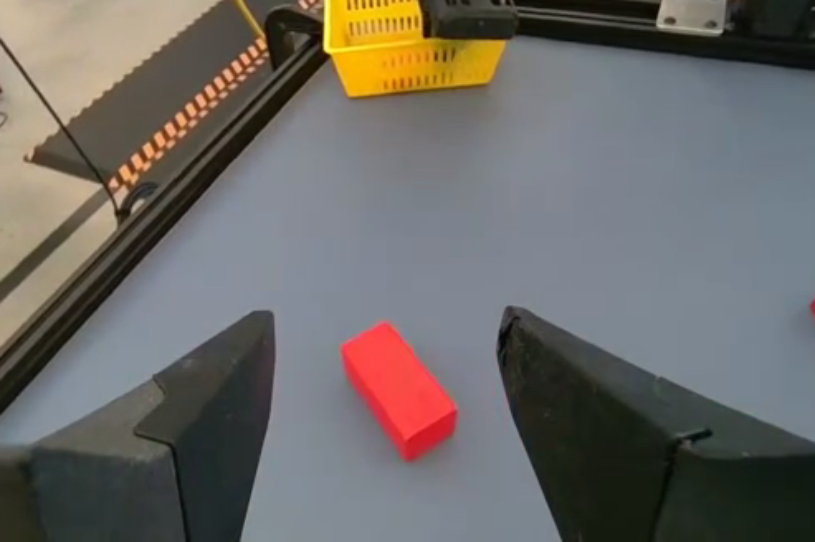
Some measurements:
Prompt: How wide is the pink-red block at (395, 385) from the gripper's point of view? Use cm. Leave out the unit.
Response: 3.6

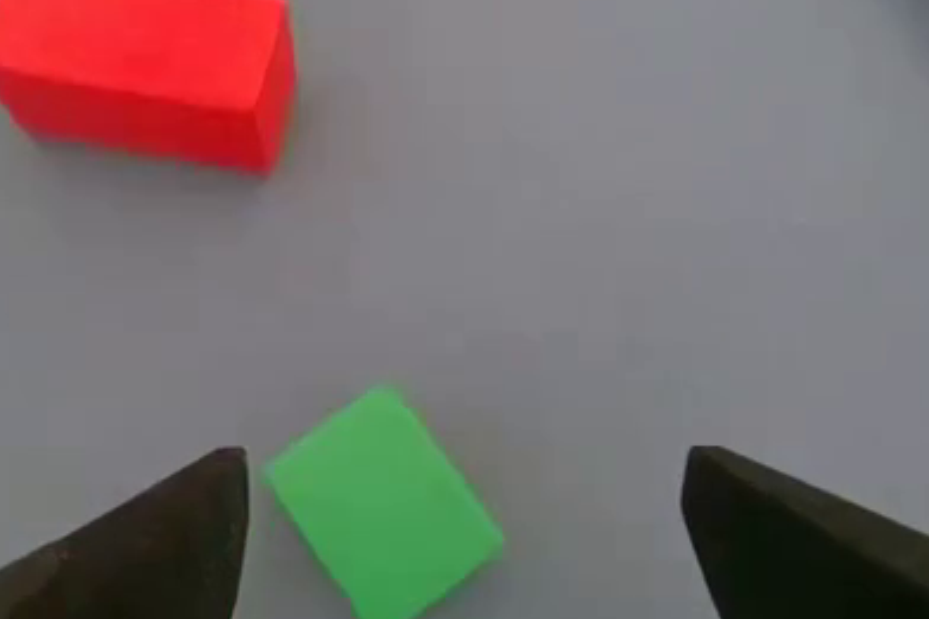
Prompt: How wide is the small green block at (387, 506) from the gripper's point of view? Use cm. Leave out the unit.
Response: 3.1

